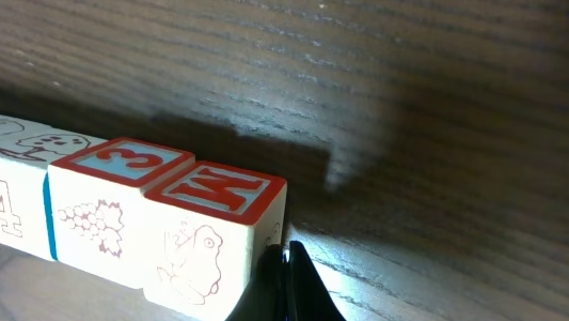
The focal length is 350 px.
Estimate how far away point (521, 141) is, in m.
0.09
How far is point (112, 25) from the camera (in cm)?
11.3
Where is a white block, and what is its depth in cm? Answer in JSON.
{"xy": [215, 209], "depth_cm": 8.2}
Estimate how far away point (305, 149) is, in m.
0.10
